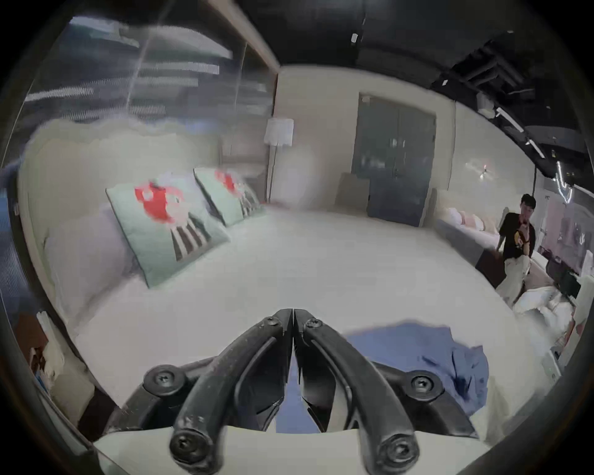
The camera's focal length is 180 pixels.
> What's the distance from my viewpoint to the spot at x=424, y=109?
The camera is 192 centimetres from the spot at x=424, y=109.
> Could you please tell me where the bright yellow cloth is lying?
The cloth lying on the bed near the gripper is blue, not bright yellow.
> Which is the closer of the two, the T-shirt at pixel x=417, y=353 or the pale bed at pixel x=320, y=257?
The T-shirt is nearer the lens.
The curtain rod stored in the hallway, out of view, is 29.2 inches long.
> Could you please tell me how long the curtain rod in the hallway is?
The curtain rod is 29.2 inches long.
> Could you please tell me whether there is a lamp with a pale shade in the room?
Yes, there is.
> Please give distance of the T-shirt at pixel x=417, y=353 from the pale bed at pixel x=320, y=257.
Estimated: 49 centimetres.
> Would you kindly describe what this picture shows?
A dark gripper is held over a large pale bed with patterned cushions at its head, while a person is visible in the background on the right.
